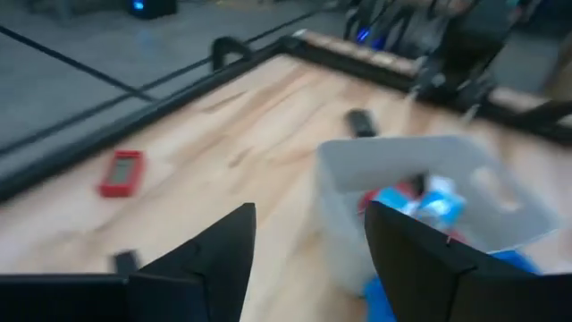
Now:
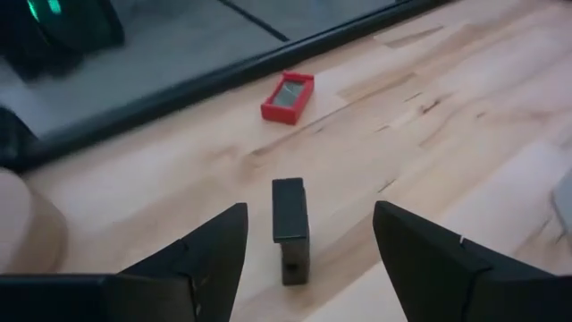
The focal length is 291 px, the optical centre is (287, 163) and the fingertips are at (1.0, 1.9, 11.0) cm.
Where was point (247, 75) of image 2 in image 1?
[77, 157]
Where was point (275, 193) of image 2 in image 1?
[116, 266]
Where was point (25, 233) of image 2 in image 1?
out of view
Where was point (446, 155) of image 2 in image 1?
[249, 196]
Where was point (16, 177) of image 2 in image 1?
out of view
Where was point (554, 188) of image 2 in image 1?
[312, 203]
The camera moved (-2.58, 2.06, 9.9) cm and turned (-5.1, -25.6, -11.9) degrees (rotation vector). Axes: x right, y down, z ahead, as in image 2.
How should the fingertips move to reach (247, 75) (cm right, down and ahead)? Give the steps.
In image 1: (77, 157)
Lens distortion: small
Corrected for the turn = (77, 157) rotated by (5.1, 25.6, 11.9) degrees = (240, 110)
Shift in y = 110 - 75 = 35 px
Pixels from centre = 110 - 163 = -53 px
Depth = (focal length * move down - pixels from centre * move ahead) / shift = (291 * 2.06 - (-53) * 9.9) / 35 = (599.46 - (-524.7)) / 35 = 1124.16 / 35 = 32.1 cm
Right of the camera = (x - centre x) * depth / focal length = (247 - 287) * 32.1 / 291 = -4.4 cm
Down from the camera = (y - centre y) * depth / focal length = (75 - 163) * 32.1 / 291 = -9.7 cm
Offset = (right, down, depth) - fingertips = (-4.4, -9.7, 32.1) - (1.0, 1.9, 11.0) = (-5.4, -11.6, 21.1) cm
Between the fingers? no
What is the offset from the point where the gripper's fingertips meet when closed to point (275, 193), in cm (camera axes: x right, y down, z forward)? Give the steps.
In image 1: (116, 266)
Lens distortion: small, but the parallax is too slight for a reliable depth
Estimated depth ≈ 14.4 cm
Right of the camera = (x - centre x) * depth / focal length = (275 - 287) * 14.4 / 291 = -0.6 cm
Down from the camera = (y - centre y) * depth / focal length = (193 - 163) * 14.4 / 291 = 1.5 cm
Offset = (right, down, depth) - fingertips = (-0.6, 1.5, 14.4) - (1.0, 1.9, 11.0) = (-1.6, -0.4, 3.4) cm
Between the fingers? no
